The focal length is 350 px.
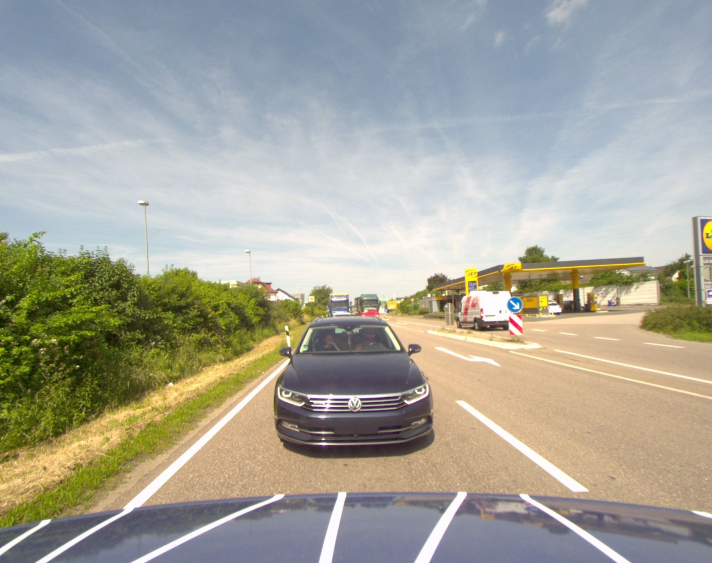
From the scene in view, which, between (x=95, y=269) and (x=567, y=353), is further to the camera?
(x=567, y=353)

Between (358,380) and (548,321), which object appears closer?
(358,380)

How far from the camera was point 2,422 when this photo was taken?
4.99 meters

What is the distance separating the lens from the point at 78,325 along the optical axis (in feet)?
21.3

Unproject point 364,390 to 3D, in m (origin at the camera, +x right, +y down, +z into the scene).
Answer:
(0.08, 1.17, 3.72)

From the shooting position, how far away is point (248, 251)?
40188 millimetres

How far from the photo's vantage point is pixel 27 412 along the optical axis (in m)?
5.82

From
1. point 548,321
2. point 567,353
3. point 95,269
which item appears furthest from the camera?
point 548,321

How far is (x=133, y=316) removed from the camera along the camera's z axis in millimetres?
10513

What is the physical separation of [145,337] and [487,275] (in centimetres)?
3976

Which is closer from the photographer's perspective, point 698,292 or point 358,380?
point 358,380

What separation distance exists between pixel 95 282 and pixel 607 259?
1862 inches

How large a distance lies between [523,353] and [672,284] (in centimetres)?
5463

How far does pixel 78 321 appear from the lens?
6954 millimetres

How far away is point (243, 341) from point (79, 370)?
1033cm

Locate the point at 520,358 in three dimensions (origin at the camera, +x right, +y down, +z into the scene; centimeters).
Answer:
(507, 243, 1107)

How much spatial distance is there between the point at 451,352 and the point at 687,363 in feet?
20.7

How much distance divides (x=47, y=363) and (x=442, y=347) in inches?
491

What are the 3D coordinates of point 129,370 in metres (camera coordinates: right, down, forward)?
(-6.37, 2.51, 9.52)

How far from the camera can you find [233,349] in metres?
15.5

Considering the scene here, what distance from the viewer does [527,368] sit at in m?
9.37

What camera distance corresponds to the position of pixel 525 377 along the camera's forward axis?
8211mm

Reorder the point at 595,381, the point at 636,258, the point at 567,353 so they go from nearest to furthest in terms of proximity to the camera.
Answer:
the point at 595,381 → the point at 567,353 → the point at 636,258
